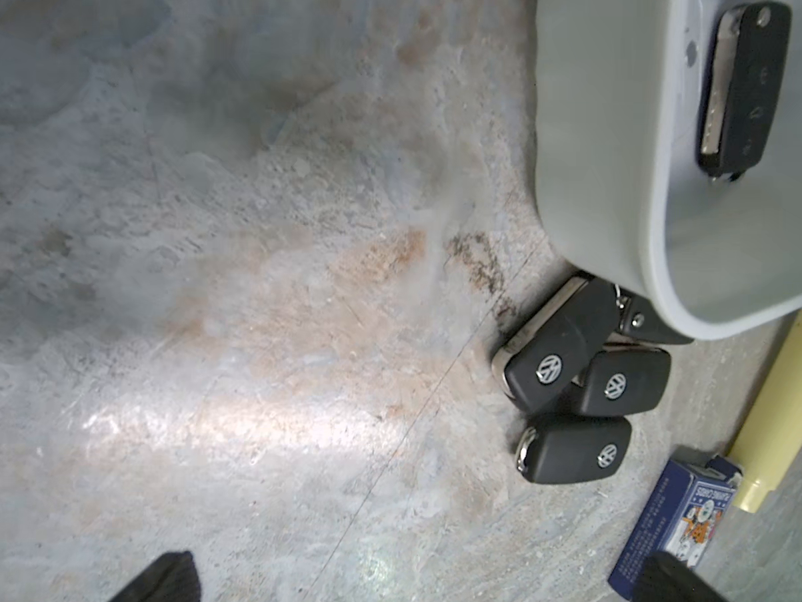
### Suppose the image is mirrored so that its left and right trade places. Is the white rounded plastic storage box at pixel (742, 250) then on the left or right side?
left

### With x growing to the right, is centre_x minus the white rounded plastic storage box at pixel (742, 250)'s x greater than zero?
no

